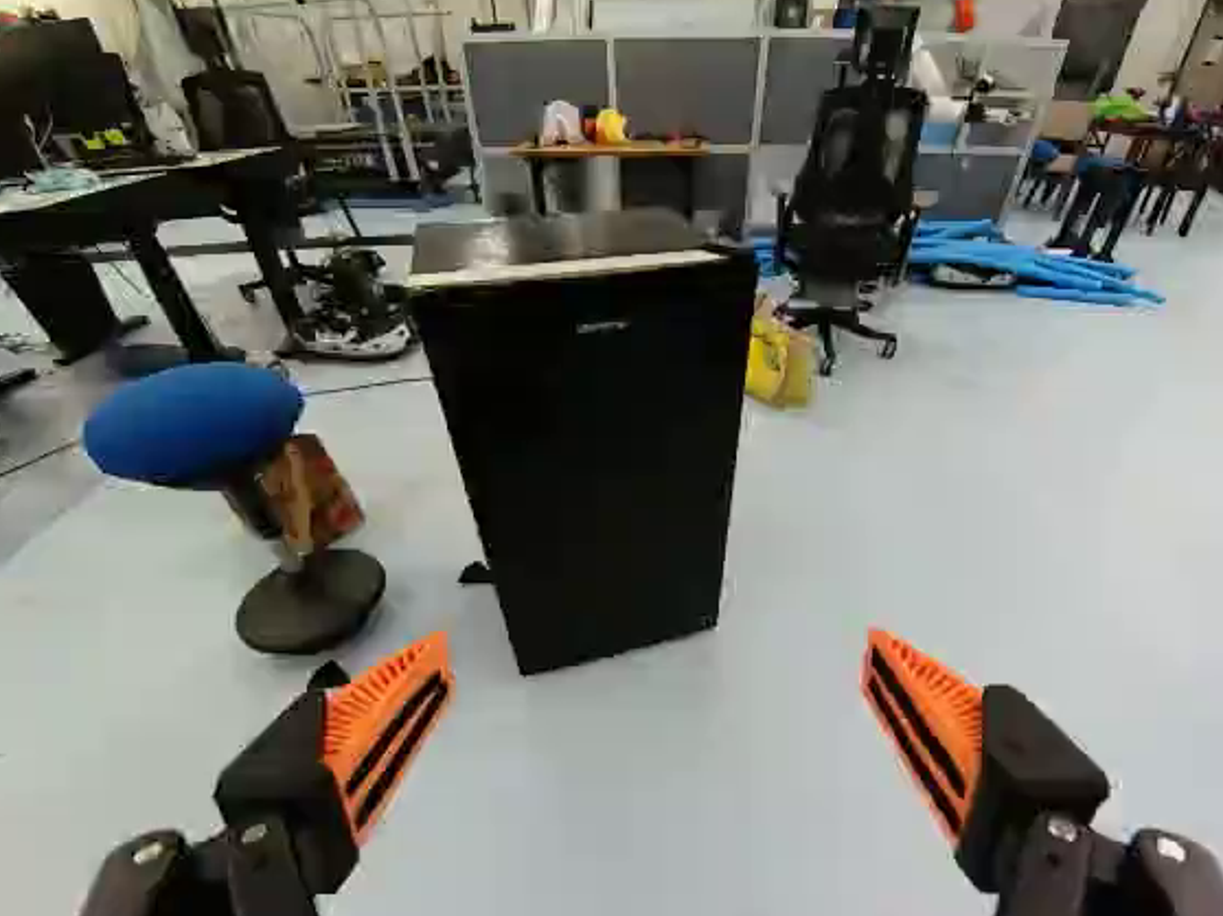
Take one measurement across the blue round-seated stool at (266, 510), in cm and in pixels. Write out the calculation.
True size ≈ 58.2 cm
Endpoints: (153, 375), (362, 625)
Size in pixels = √((362 - 153)² + (625 - 375)²) = 326 px
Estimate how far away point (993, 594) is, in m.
1.269
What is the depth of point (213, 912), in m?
0.105
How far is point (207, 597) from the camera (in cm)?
129.1
